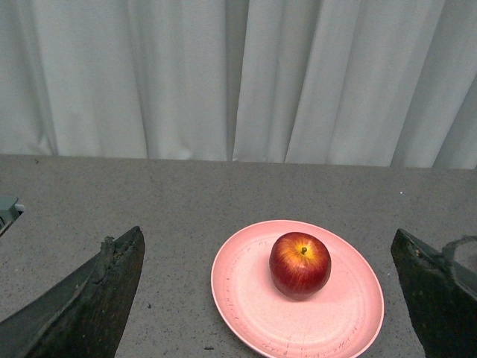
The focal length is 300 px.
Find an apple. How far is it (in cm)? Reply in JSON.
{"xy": [299, 264], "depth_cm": 35.9}
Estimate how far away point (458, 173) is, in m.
0.733
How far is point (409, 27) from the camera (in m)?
0.559
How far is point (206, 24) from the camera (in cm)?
54.1
